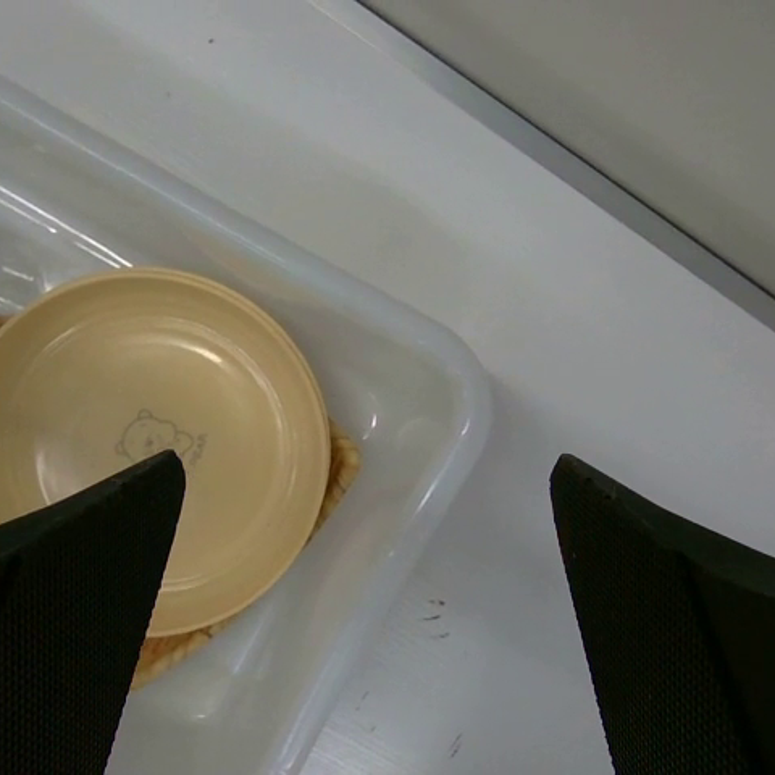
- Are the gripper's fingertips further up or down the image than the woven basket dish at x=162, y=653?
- up
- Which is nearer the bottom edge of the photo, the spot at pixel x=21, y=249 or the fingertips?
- the fingertips
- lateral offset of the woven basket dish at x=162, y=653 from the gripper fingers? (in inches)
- left: 5 inches
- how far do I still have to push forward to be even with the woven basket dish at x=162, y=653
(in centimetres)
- 3 centimetres
